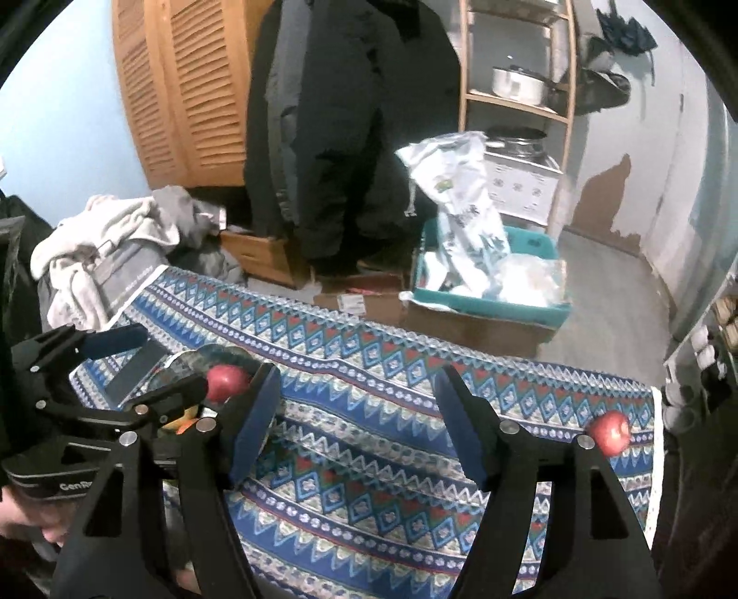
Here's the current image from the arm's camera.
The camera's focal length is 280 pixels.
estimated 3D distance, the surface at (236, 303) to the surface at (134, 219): 41cm
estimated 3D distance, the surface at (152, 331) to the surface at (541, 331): 85cm
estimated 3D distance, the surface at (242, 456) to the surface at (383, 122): 61cm
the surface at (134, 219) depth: 55cm
